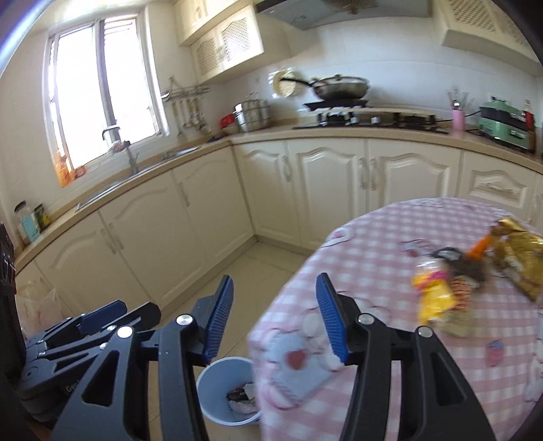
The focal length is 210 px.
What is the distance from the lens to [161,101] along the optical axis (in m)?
1.228

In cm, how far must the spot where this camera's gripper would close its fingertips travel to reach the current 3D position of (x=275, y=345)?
8.5

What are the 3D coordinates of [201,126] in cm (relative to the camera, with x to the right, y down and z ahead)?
(-61.0, -85.1, 155.0)

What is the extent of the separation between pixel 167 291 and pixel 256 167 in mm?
883

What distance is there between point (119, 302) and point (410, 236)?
36.9cm

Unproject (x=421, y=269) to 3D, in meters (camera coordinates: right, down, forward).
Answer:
(0.174, 0.049, 0.199)

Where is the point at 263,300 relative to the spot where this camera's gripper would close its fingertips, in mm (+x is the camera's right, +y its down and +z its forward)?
(-57, 359, 966)

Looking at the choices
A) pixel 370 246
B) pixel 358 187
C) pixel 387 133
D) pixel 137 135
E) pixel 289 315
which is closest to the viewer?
pixel 289 315

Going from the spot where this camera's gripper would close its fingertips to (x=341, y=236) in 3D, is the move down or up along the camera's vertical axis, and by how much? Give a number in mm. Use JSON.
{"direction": "up", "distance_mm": 24}

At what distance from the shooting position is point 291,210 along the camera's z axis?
1.201m

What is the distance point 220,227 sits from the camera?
1.278 meters

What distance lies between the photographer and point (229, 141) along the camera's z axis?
3.880 feet

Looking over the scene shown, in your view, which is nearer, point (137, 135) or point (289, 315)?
point (289, 315)

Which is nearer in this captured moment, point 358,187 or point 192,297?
point 358,187

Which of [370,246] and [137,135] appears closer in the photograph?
[370,246]

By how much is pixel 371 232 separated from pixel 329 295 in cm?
22.3

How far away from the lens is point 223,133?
1.689m

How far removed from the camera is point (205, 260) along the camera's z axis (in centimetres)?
122.9

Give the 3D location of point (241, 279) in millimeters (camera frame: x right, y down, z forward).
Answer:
(-203, 320, 1268)

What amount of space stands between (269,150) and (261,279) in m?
0.745

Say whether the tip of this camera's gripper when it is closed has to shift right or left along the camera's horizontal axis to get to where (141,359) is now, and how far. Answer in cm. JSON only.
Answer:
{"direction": "left", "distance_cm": 5.4}

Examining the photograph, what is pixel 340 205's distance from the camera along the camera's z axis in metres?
0.973

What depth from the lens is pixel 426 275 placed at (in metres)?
0.171

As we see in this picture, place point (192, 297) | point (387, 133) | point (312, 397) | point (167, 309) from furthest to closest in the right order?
point (192, 297)
point (167, 309)
point (387, 133)
point (312, 397)

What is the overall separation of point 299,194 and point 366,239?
844 millimetres

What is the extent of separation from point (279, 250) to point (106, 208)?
1.109 m

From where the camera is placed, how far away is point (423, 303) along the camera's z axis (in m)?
0.151
